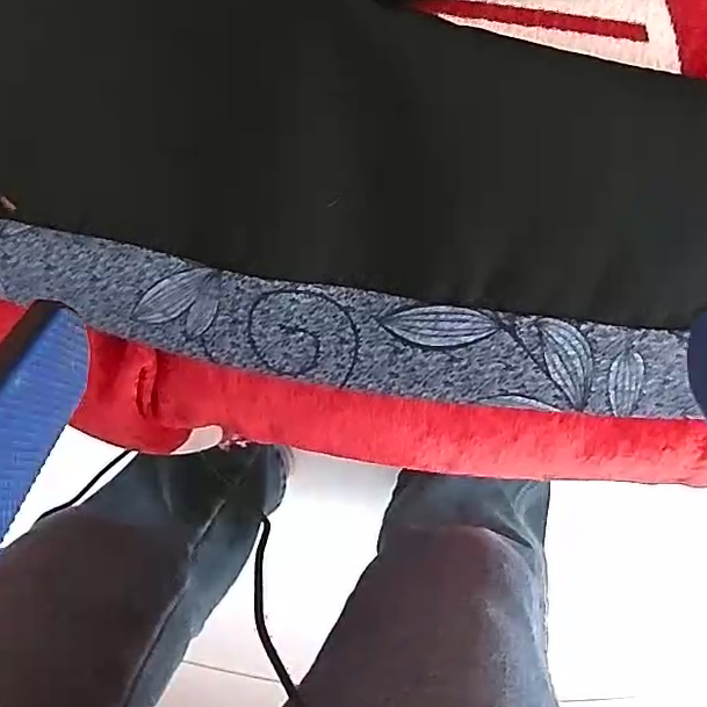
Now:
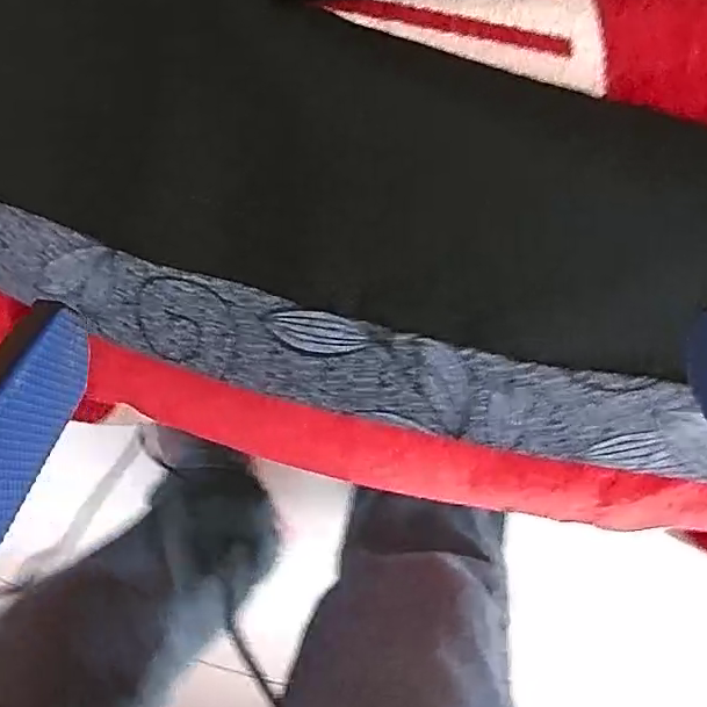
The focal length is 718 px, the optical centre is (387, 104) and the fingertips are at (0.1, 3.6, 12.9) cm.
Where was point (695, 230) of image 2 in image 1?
out of view
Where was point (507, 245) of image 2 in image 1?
[617, 219]
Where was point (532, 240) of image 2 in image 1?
[638, 213]
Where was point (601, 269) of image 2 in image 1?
[701, 233]
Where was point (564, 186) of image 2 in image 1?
[662, 159]
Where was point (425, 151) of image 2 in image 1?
[533, 139]
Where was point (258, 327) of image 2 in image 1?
[380, 329]
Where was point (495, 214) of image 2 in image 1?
[603, 191]
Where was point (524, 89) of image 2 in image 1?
[611, 73]
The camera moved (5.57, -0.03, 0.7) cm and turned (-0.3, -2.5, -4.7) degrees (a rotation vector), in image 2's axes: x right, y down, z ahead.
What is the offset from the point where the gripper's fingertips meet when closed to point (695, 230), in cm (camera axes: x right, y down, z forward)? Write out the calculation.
Same point in image 1: out of view, so can't triangulate
Estimated depth ≈ 26.1 cm
Right of the camera ≈ 12.2 cm
Down from the camera ≈ 5.0 cm
Offset = (right, down, depth) - fingertips = (12.2, 5.0, 26.1) - (0.1, 3.6, 12.9) = (12.1, 1.4, 13.2) cm
Would closing now pinch that exact spot? no
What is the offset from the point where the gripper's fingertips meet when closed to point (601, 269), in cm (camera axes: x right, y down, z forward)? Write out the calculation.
Same point in image 1: (701, 233)
Lens distortion: too large to triangulate
Estimated depth ≈ 26.2 cm
Right of the camera ≈ 8.2 cm
Down from the camera ≈ 6.4 cm
Offset = (right, down, depth) - fingertips = (8.2, 6.4, 26.2) - (0.1, 3.6, 12.9) = (8.1, 2.8, 13.3) cm
Would closing now pinch that exact spot? no
